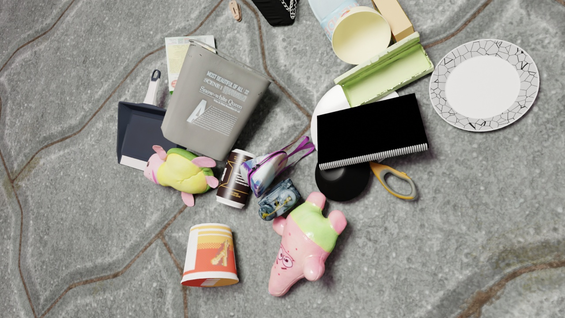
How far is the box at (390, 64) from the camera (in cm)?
84.0
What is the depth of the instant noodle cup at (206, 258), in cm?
91.4
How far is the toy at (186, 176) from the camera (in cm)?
99.6
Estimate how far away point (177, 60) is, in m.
1.07
